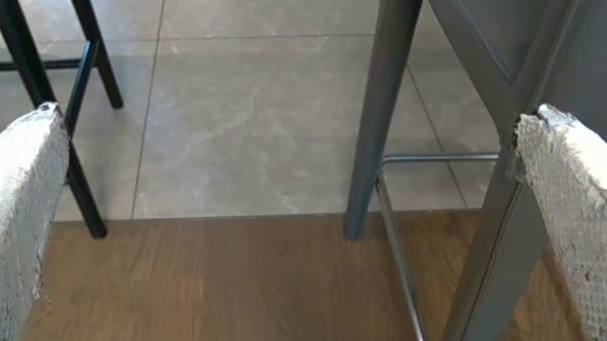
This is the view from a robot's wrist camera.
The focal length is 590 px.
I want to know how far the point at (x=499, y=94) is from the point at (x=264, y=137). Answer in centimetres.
80.8

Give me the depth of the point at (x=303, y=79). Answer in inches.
52.4

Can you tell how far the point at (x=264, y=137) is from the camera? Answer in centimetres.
117.9

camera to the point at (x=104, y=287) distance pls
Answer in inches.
35.4

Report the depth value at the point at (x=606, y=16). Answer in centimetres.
30.3

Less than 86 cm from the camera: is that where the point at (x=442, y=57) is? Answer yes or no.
no

